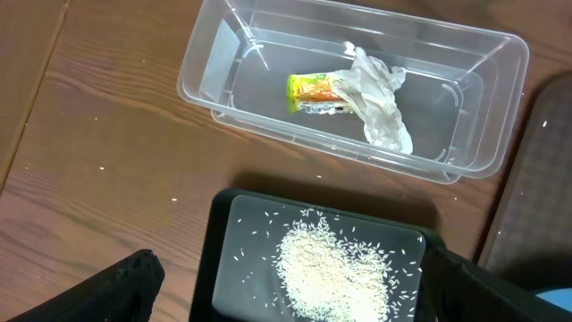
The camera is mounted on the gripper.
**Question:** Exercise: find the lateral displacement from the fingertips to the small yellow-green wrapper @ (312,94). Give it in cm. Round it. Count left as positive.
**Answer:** -3

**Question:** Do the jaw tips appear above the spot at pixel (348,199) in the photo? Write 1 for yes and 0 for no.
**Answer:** 0

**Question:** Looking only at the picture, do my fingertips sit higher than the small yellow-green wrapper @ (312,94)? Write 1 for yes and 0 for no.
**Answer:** 0

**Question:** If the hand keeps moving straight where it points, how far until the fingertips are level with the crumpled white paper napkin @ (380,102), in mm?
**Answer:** 241

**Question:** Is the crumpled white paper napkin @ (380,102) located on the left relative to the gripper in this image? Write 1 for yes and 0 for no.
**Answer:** 0

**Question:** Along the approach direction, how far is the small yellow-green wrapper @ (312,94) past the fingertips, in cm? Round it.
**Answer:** 29

